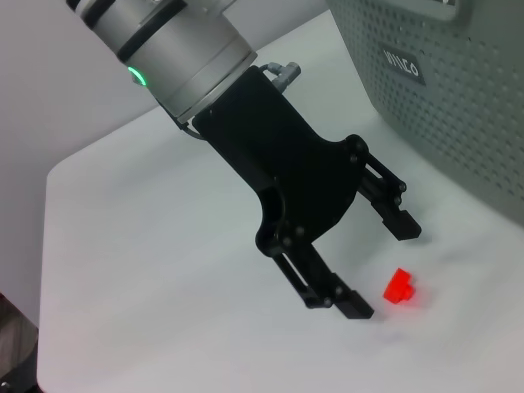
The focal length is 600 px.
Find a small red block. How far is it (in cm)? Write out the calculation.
Location: (403, 288)
Endpoints: (394, 303), (409, 273)
Span in the image = √((409 - 394)² + (303 - 273)²) = 34 px
True span ≈ 2.0 cm
Distance = focal length × true span / span in the image = 600 × 2.0 / 34 = 35.3 cm
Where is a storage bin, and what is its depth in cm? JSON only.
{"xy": [504, 113], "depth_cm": 30.9}
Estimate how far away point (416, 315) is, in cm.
36.3
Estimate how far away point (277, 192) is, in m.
0.318
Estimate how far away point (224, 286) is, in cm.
45.7
